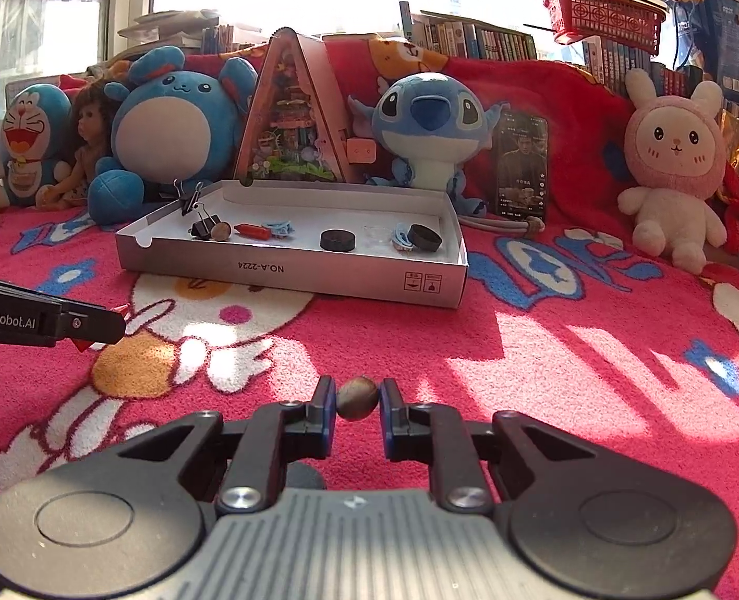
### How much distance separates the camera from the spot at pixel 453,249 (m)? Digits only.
0.338

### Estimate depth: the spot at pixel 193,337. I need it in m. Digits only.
0.234

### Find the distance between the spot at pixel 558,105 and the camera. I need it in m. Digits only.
0.473

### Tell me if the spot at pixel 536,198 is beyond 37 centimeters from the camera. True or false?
true

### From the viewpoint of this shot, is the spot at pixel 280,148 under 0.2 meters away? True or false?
false

